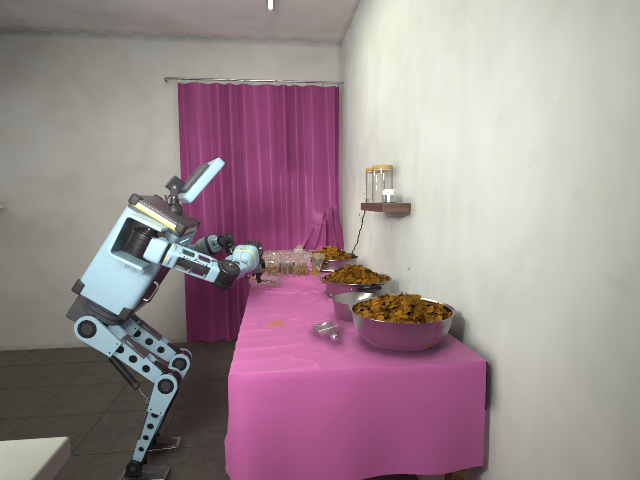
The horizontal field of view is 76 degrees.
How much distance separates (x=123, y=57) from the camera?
3.240 metres

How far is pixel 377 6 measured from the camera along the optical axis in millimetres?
2294

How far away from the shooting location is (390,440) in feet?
3.667

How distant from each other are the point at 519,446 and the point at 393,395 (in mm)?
325

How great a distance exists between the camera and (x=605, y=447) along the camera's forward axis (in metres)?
0.758

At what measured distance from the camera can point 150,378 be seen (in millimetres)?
1719

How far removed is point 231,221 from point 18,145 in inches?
68.29

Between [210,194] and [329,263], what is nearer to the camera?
[329,263]

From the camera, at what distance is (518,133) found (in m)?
1.008

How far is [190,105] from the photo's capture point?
3247mm

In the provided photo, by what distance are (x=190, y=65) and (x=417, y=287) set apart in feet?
8.747

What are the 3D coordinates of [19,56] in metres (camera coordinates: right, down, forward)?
(-2.301, -1.405, 3.155)

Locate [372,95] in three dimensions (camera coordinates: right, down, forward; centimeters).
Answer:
(31.1, -85.6, 244.1)

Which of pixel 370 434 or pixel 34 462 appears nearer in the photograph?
pixel 34 462

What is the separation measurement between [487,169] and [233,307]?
2.708 metres

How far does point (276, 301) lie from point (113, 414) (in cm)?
130.8

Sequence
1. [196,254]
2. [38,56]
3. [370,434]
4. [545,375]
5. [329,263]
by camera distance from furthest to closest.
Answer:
[38,56], [329,263], [196,254], [370,434], [545,375]

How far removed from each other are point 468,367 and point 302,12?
2.661m

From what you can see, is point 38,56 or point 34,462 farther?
point 38,56

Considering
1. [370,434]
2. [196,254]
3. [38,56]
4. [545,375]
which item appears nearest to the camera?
[545,375]

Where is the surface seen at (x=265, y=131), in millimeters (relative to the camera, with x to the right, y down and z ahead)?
(-440, -877, 3330)

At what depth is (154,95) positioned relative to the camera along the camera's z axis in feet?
10.801

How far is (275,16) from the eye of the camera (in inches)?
115.48
